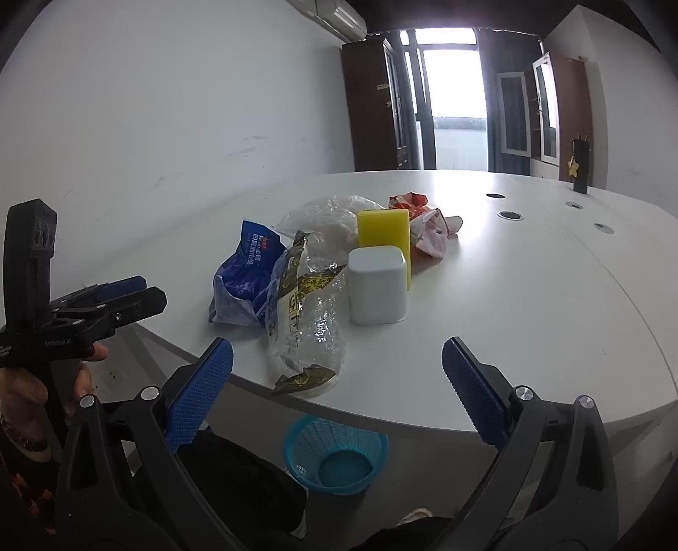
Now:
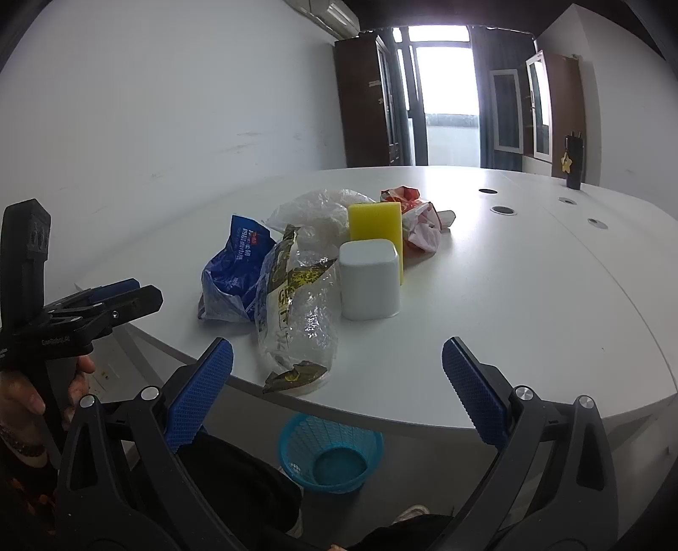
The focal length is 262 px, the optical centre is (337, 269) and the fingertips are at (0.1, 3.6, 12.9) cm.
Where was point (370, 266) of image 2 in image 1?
[378, 272]
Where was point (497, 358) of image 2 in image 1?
[499, 360]
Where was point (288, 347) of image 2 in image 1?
[298, 351]
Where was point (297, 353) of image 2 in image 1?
[307, 357]
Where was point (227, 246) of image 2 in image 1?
[237, 251]
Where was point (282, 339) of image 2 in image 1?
[292, 343]
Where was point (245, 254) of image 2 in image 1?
[256, 259]
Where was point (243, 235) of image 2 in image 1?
[253, 240]
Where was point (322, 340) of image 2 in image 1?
[331, 345]
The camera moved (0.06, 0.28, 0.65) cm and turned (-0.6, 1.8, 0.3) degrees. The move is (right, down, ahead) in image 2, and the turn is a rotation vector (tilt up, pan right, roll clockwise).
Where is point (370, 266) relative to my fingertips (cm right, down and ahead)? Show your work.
Match in image 1: (378, 272)
Lens distortion: small
Without the rotation = (378, 272) rotated by (0.6, -1.8, -0.3) degrees = (370, 269)
Parallax in y = 269 - 266 = 3 px, too small to triangulate
Estimated depth: about 21.8 cm
Right of the camera = (x - centre x) * depth / focal length = (370 - 337) * 21.8 / 262 = 2.7 cm
Down from the camera = (y - centre y) * depth / focal length = (266 - 269) * 21.8 / 262 = -0.2 cm
Offset = (right, down, depth) - fingertips = (2.7, -0.2, 21.8) - (0.1, 3.6, 12.9) = (2.6, -3.8, 8.9) cm
Between the fingers? no
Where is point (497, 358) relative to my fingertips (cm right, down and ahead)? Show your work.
Match in image 1: (499, 360)
Lens distortion: too large to triangulate
Estimated depth: about 17.3 cm
Right of the camera: about 12.9 cm
Down from the camera: about 7.2 cm
Offset = (right, down, depth) - fingertips = (12.9, 7.2, 17.3) - (0.1, 3.6, 12.9) = (12.8, 3.6, 4.4) cm
Between the fingers? no
